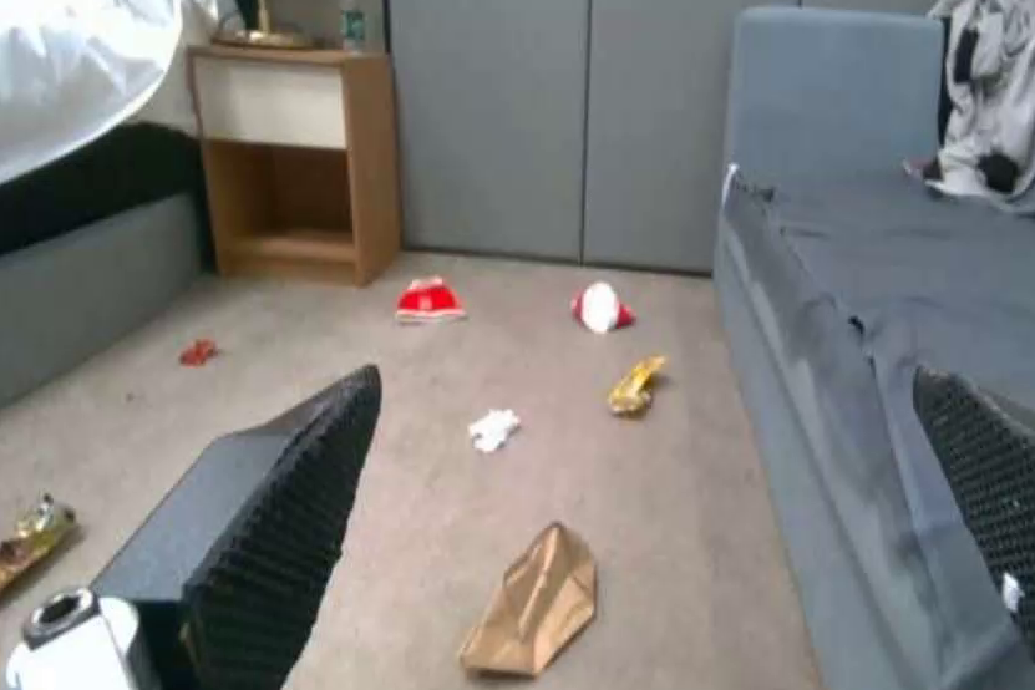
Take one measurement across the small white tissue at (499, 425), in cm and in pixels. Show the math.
True span ~ 8.8 cm
Edges: (474, 444), (515, 414)
Apparent span = sqrt((515 - 474)**2 + (444 - 414)**2) = 51 px
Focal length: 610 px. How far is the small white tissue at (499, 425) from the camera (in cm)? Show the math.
Depth = focal length * true span / apparent span = 610 * 8.8 / 51 = 105.3 cm
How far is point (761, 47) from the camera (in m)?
1.495
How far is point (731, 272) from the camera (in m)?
1.220
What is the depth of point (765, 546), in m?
0.856
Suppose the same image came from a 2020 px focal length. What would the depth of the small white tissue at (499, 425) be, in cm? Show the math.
Depth = focal length * true span / apparent span = 2020 * 8.8 / 51 = 348.5 cm
